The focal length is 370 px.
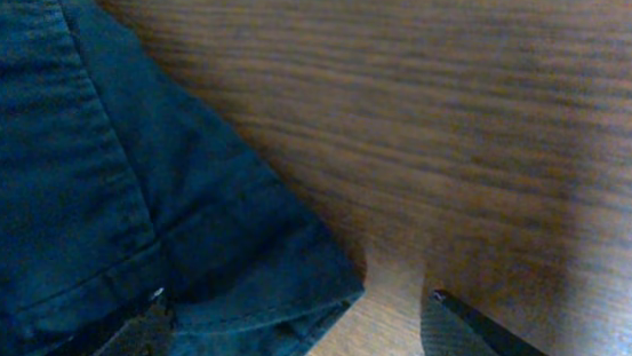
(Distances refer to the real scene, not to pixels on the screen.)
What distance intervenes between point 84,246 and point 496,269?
0.464ft

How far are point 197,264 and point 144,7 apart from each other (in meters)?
0.102

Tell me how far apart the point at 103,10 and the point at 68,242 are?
92mm

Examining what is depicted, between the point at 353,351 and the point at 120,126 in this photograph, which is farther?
the point at 120,126

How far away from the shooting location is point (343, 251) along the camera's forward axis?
0.114 meters

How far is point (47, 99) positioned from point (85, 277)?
74mm

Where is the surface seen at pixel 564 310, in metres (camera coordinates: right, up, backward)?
(0.058, -0.031, -0.091)

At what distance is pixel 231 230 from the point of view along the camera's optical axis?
0.124 meters

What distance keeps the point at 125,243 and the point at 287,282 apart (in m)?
0.066

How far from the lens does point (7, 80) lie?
0.480 feet

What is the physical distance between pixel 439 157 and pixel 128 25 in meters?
0.130

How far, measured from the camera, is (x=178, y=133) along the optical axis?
12.9 cm

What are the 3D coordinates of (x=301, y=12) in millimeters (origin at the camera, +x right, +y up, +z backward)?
(-5, 51, -113)

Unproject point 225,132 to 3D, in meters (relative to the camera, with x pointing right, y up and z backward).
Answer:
(-0.031, 0.015, -0.123)

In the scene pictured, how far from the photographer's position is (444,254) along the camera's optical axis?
0.333ft

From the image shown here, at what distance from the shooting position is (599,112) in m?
0.085

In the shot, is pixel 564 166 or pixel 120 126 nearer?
pixel 564 166

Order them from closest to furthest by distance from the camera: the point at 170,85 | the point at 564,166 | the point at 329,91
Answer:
the point at 564,166
the point at 329,91
the point at 170,85

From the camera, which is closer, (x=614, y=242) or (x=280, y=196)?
(x=614, y=242)

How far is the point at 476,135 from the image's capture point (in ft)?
0.313

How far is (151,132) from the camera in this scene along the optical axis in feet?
0.436

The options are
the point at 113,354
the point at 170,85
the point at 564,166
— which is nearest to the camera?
the point at 113,354

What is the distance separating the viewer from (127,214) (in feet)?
0.446
